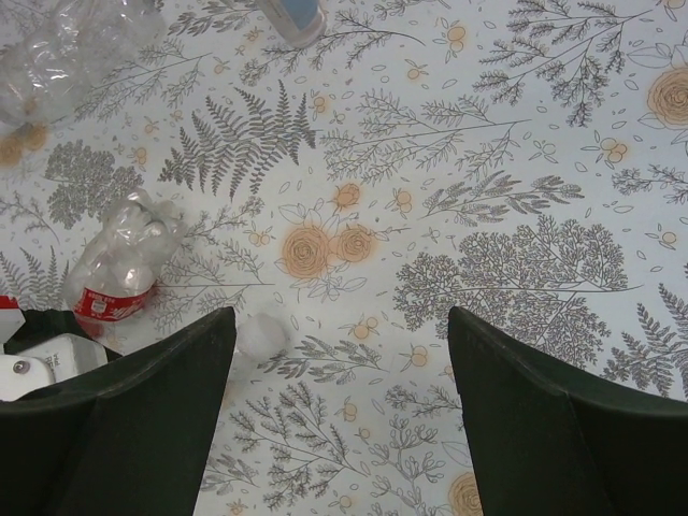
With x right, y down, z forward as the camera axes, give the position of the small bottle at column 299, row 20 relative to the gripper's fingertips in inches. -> (-1.3, -8.0, 6.7)
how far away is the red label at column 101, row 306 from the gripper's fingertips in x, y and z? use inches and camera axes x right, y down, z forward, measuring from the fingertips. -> (-7.8, 0.7, 7.7)
